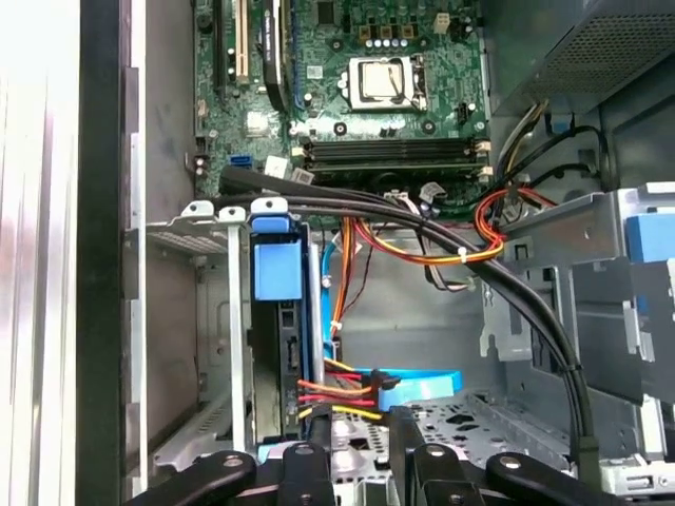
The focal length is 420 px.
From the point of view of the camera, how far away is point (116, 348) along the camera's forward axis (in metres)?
0.175

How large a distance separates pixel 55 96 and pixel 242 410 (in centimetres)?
34.2

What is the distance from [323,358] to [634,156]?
303 mm

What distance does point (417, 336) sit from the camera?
35.1cm

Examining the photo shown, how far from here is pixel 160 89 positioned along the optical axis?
0.907 feet

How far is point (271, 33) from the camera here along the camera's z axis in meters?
0.281

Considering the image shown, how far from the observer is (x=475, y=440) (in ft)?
0.835

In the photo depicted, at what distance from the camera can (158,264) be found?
262 mm

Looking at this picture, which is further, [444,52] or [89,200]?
[444,52]

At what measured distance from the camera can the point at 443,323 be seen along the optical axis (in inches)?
13.89

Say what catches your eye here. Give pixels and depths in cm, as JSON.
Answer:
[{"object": "metal drive cage", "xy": [236, 337], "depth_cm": 19.6}]

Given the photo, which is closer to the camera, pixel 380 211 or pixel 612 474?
pixel 612 474

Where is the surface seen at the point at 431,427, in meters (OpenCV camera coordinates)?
(0.064, 0.115, 0.283)

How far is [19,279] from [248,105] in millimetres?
242

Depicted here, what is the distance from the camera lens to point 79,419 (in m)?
0.171

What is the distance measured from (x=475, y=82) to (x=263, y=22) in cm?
18.5

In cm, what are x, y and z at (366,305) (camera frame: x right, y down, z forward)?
(2.4, 3.9, 35.2)
